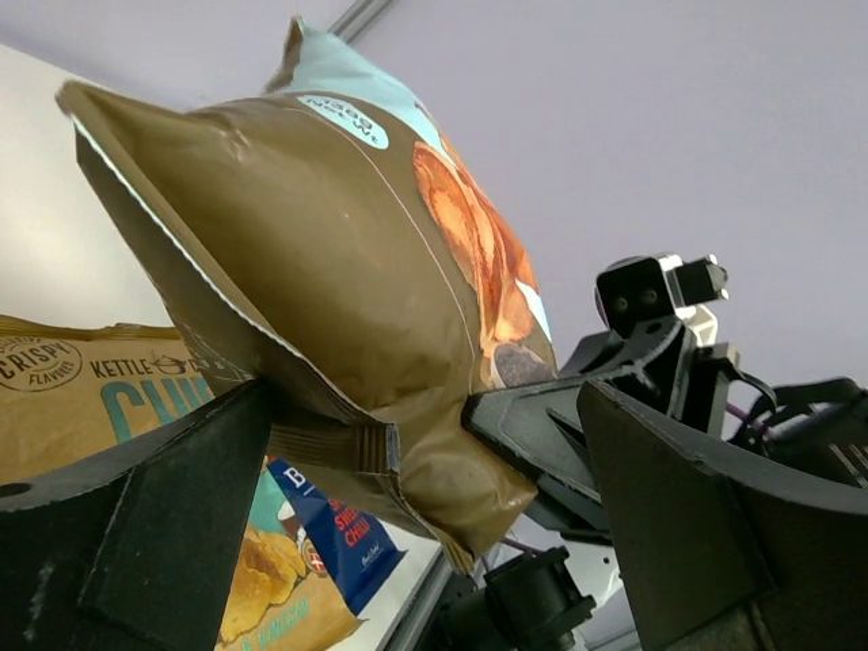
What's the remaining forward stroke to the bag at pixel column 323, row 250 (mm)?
Around 11 mm
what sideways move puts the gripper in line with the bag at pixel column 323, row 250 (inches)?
Left by 1.0 in
